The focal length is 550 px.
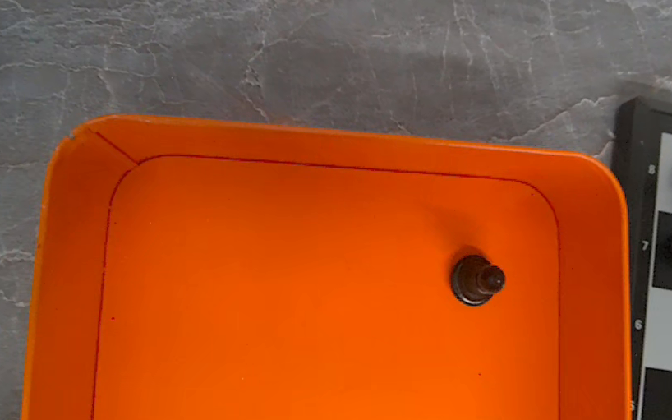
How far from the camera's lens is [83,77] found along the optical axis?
235mm

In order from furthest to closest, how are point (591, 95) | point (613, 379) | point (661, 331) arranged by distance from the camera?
point (591, 95) → point (661, 331) → point (613, 379)

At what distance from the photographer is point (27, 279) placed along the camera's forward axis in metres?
0.224

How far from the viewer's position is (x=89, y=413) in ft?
0.701

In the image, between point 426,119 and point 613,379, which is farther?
point 426,119

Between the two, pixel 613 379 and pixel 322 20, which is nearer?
pixel 613 379

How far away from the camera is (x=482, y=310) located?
0.226 metres

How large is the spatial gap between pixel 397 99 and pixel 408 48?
0.88 inches

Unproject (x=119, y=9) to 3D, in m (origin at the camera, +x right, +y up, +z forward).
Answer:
(-0.083, 0.074, 0.239)

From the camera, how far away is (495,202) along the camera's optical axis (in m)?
0.232

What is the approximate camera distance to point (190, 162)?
22.9cm

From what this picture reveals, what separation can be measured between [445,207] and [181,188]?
0.106 m

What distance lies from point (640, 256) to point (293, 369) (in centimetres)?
15.1

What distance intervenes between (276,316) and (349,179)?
2.33 inches

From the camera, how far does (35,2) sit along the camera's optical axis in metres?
0.238

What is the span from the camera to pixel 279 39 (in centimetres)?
24.1

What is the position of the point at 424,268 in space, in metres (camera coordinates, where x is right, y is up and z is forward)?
(0.038, -0.023, 0.227)

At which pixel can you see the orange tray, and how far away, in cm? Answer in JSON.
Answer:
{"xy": [62, 415], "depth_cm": 18.7}
